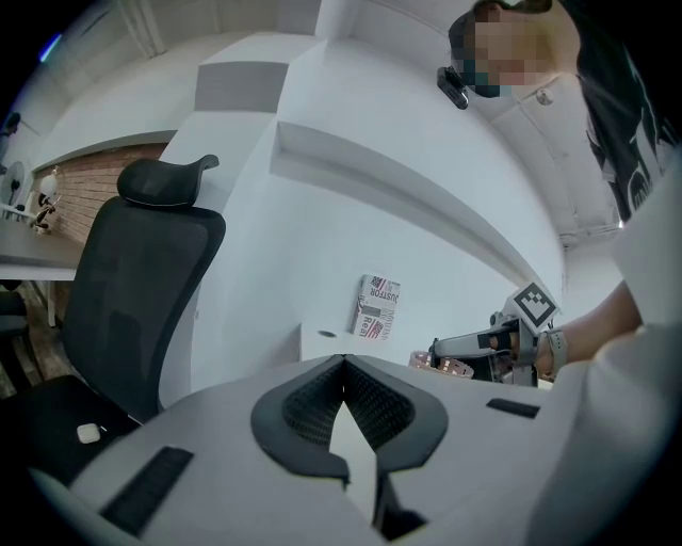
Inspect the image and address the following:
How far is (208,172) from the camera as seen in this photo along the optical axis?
369 millimetres

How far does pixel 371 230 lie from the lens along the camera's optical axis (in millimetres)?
701

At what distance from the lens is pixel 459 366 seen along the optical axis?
175mm

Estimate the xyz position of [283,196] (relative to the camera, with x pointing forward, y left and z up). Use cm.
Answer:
(61.3, 24.0, 31.8)

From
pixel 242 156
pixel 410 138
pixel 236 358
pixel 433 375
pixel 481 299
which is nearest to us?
pixel 433 375

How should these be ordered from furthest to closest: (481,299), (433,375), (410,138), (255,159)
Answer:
(481,299) → (410,138) → (255,159) → (433,375)

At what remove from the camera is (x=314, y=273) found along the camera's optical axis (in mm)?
629

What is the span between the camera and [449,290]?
0.81 m

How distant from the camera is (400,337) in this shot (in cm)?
70.8

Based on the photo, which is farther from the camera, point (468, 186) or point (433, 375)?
point (468, 186)

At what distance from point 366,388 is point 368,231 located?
673mm

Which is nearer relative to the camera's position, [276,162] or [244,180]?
[244,180]

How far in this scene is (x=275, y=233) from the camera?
0.60m

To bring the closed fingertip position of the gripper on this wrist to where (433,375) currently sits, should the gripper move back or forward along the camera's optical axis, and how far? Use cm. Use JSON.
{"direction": "back", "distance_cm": 3.9}

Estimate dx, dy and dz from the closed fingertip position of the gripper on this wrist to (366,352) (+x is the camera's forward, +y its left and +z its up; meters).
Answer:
(0.348, -0.066, -0.189)

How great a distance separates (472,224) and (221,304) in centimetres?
134.4

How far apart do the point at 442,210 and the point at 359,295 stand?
0.69 m

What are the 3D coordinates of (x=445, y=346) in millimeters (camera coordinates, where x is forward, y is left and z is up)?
(185, -142, -99)

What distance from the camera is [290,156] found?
0.63 m

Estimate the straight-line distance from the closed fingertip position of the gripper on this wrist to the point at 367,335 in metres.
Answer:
0.57

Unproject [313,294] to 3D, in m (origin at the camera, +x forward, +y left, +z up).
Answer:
(0.623, 0.110, -0.086)

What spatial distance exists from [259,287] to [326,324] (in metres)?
0.30

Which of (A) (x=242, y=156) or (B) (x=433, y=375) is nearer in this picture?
(B) (x=433, y=375)

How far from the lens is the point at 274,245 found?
0.59 metres

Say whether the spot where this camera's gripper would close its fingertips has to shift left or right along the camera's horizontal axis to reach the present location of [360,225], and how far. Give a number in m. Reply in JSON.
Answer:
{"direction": "right", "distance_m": 0.076}

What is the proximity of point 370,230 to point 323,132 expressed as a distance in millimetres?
451

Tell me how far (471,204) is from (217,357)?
138.9cm
